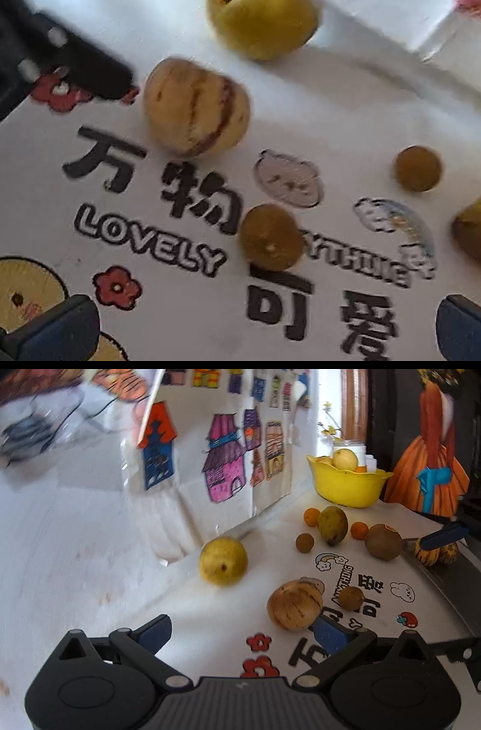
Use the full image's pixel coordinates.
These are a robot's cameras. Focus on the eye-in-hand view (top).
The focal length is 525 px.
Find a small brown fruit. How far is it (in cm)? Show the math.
Location: (271, 236)
Opposite edges: (253, 207), (287, 270)
Size in pixels = √((287 - 253)² + (270 - 207)²) = 72 px
Actual size ≈ 3.1 cm
Depth = focal length × actual size / size in pixels = 525 × 3.1 / 72 = 22.6 cm
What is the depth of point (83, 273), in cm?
19.2
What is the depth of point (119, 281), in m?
0.197
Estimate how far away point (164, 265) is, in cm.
21.0
